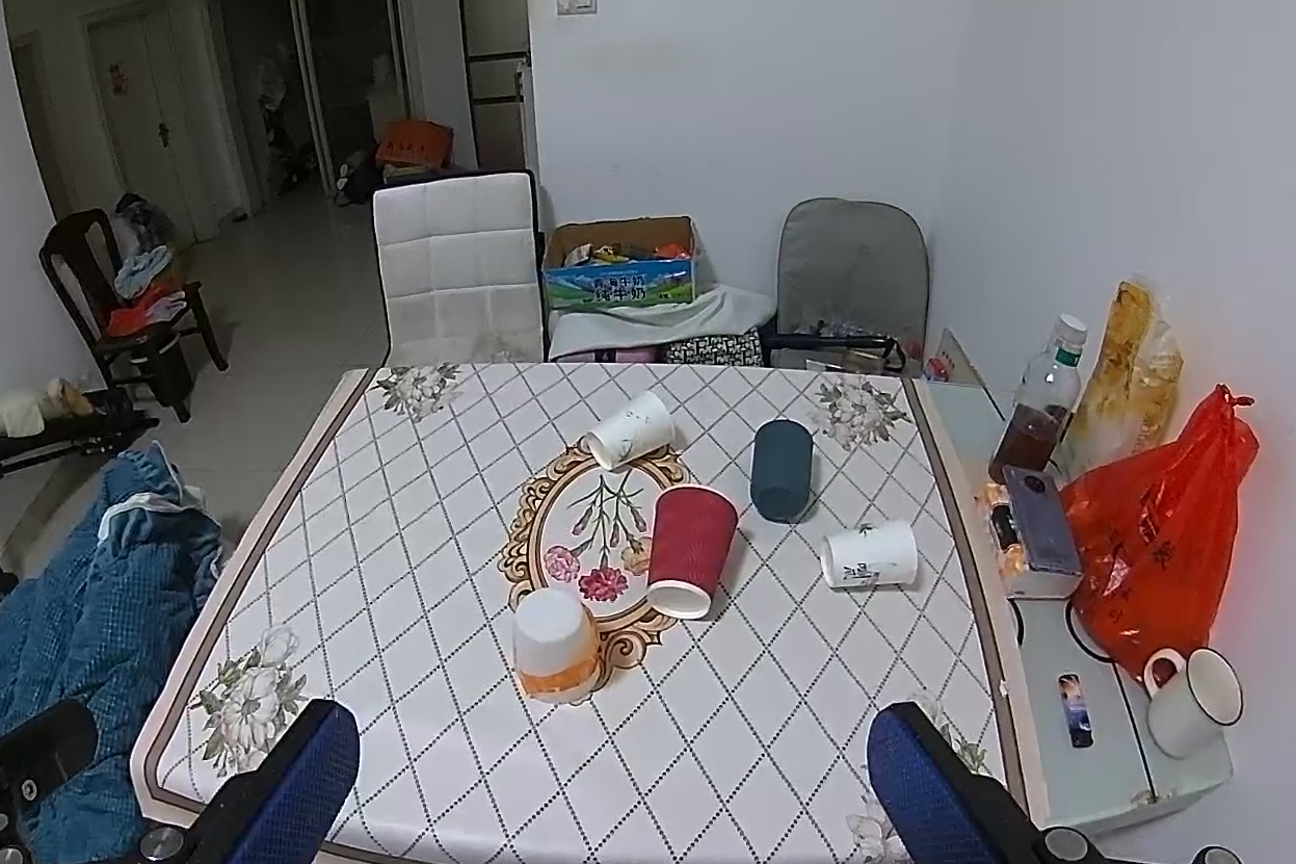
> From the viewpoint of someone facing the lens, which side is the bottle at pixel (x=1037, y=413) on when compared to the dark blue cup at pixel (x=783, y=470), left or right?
Left
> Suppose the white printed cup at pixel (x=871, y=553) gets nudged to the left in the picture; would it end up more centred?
Yes
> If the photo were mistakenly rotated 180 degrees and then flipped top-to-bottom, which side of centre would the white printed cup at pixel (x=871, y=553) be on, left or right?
Left
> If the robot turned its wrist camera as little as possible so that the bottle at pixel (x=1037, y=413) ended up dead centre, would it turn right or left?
Right
